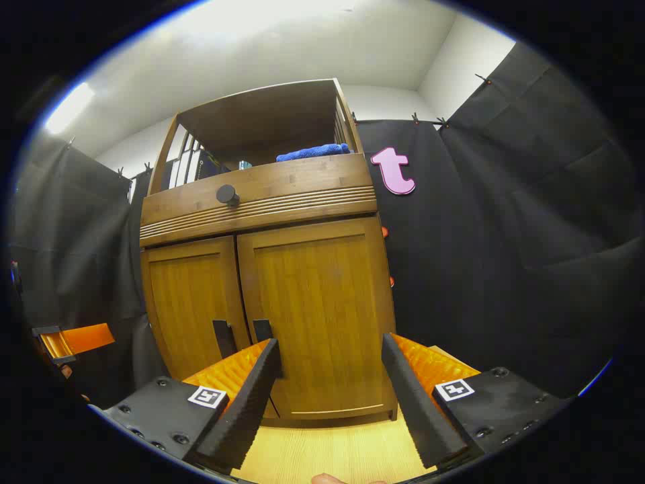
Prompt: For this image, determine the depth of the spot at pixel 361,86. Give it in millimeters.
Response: About 2086 mm.

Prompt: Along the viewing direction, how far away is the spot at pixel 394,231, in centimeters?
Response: About 99.5 cm.

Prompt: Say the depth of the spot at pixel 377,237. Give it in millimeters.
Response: About 387 mm.

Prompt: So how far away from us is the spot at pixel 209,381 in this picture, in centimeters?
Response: About 7.3 cm.

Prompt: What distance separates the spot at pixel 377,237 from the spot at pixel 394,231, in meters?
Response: About 0.657 m.

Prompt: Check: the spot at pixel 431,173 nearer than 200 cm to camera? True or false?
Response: True.

